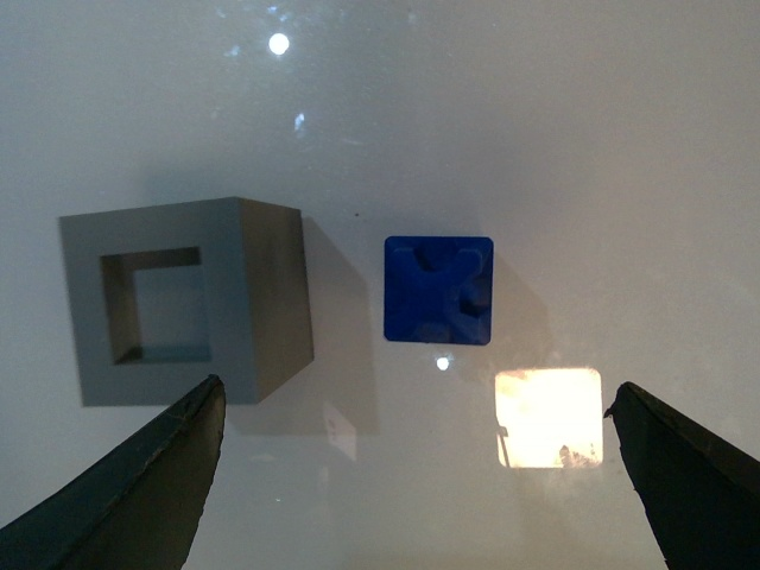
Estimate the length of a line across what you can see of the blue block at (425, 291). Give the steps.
Physical size: about 4.2 cm
Edges: (384, 291), (492, 291)
Size in pixels = 492 - 384 = 108 px
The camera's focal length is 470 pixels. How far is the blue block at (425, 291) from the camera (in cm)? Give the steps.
Depth = focal length * physical size / size in pixels = 470 * 4.2 / 108 = 18.3 cm
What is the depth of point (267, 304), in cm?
21.9
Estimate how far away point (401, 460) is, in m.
0.276
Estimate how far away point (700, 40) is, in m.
0.231
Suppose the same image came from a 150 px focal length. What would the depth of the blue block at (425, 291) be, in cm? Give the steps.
Depth = focal length * physical size / size in pixels = 150 * 4.2 / 108 = 5.8 cm
